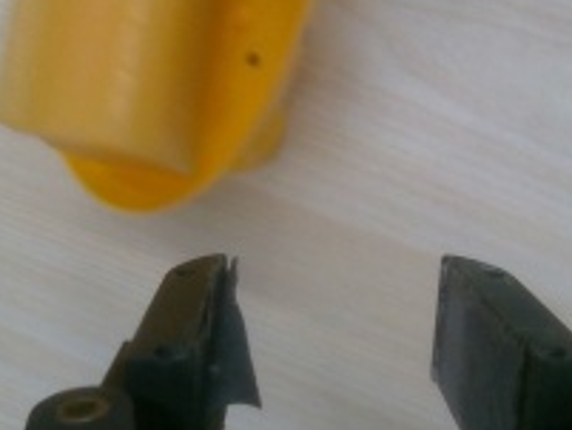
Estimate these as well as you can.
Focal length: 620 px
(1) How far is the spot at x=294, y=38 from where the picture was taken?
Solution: 15.5 centimeters
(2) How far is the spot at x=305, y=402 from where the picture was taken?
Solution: 20.5 centimeters
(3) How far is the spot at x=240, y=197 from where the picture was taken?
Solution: 21.2 centimeters
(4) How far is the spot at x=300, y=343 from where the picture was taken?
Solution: 20.6 centimeters
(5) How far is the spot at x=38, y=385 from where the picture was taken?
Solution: 22.2 centimeters
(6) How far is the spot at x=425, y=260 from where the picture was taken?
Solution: 20.0 centimeters
